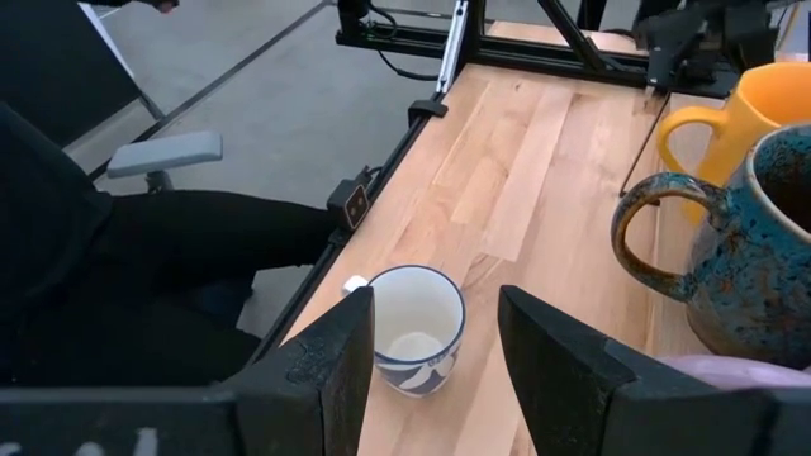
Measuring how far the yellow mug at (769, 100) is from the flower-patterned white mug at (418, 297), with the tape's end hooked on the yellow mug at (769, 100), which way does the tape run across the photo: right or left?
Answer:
left
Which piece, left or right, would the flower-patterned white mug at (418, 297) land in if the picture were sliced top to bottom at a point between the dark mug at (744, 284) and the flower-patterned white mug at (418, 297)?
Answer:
left
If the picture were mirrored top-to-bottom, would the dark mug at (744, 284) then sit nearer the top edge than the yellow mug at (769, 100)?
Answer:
yes
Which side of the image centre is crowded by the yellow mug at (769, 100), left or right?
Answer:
right
